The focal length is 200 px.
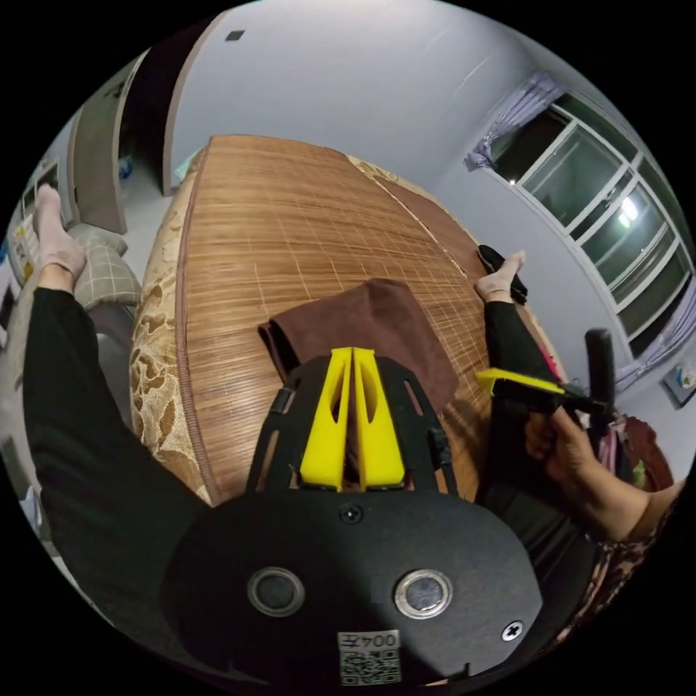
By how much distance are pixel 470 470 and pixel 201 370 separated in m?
0.462

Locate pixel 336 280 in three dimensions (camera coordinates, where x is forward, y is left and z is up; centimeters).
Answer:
(37.2, 2.7, 13.8)

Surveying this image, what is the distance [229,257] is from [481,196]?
2732 millimetres

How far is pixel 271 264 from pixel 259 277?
3.9cm

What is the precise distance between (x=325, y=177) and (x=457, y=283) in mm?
665

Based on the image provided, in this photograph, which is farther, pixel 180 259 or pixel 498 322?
pixel 498 322

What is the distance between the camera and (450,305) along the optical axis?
52.8cm

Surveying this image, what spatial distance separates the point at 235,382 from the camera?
0.710ft

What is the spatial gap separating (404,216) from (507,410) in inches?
31.57

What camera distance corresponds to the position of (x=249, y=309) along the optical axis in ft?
0.868

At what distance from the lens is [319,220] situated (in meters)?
0.451

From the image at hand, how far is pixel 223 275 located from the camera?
0.878 ft

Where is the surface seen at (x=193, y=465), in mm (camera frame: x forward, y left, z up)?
(158, 163, -116)

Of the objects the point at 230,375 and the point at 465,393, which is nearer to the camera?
the point at 230,375

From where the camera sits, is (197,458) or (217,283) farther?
(217,283)

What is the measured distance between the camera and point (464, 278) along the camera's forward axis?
27.08 inches

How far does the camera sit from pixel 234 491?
164mm

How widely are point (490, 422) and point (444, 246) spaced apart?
0.737m

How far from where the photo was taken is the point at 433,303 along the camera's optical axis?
491mm

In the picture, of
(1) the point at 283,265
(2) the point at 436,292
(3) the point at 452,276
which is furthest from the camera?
(3) the point at 452,276

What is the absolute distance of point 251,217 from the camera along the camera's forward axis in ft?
1.166

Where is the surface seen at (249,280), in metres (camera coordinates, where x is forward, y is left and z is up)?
(0.286, 0.156, 0.114)

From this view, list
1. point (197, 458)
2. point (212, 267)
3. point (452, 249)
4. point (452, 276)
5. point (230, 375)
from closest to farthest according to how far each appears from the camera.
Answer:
point (197, 458) → point (230, 375) → point (212, 267) → point (452, 276) → point (452, 249)
